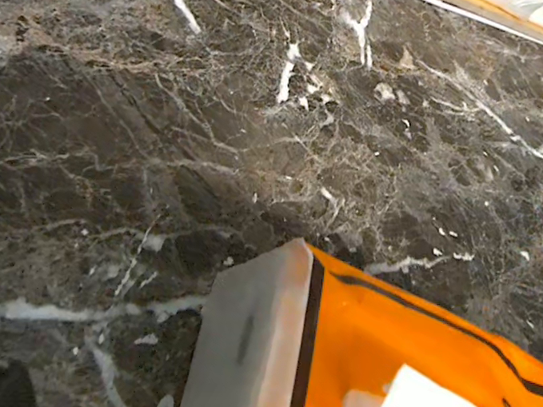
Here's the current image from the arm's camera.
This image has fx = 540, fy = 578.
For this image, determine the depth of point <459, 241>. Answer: It's about 12.8 inches away.
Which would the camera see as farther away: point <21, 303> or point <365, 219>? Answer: It's point <365, 219>.
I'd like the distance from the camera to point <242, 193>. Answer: The camera is 10.3 inches from point <242, 193>.
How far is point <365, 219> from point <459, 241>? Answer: My estimate is 2.8 inches.
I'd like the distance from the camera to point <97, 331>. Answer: Point <97, 331> sits about 8.6 inches away.
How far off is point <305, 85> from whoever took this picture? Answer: 11.6 inches from the camera.
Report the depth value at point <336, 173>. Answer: Around 11.4 inches.
